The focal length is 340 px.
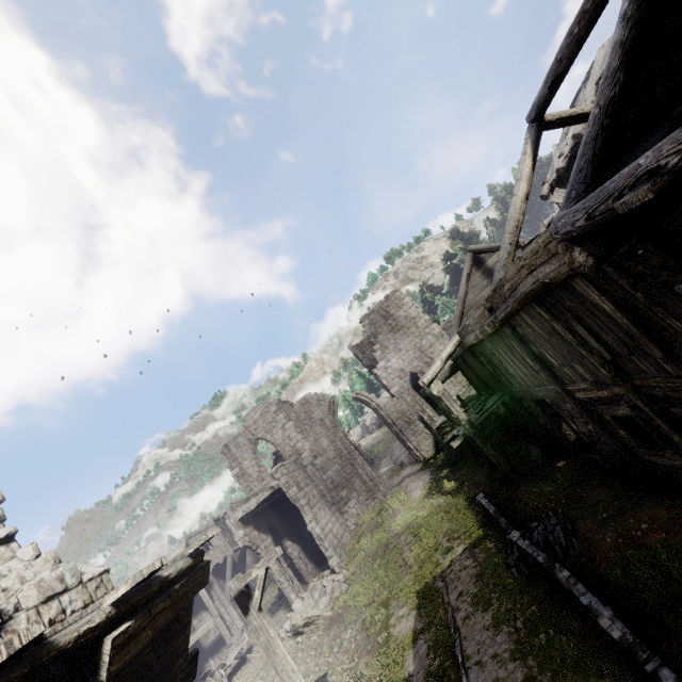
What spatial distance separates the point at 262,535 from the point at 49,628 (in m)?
16.1

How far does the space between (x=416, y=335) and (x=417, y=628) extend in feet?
62.0

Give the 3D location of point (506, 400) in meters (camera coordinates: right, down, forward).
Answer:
(6.41, 2.29, 13.19)

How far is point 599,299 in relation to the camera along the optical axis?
5.32 m

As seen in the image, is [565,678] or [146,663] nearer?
[146,663]

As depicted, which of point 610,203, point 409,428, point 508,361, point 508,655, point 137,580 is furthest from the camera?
point 409,428

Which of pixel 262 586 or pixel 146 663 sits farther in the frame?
pixel 262 586

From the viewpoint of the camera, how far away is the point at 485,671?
23.2 feet

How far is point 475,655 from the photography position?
298 inches

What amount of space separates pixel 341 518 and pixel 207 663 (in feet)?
46.8

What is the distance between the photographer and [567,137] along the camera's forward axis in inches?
818

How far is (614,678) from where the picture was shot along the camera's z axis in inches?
213

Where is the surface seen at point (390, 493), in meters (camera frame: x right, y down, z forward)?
(3.35, 10.34, 23.06)

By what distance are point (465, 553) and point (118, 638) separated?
1004 centimetres

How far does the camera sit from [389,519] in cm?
1902

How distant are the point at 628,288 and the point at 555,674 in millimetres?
6725

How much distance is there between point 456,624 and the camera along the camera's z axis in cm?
882

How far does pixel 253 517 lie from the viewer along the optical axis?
20906mm

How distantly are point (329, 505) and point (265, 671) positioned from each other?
29.8 feet

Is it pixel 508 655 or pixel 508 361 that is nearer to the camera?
pixel 508 655

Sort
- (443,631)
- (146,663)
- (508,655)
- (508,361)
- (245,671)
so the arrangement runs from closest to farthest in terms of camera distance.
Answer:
(146,663), (508,655), (443,631), (508,361), (245,671)

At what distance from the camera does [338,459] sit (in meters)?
25.0

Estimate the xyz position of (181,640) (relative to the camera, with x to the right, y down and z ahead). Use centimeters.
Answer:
(-291, 547, 622)
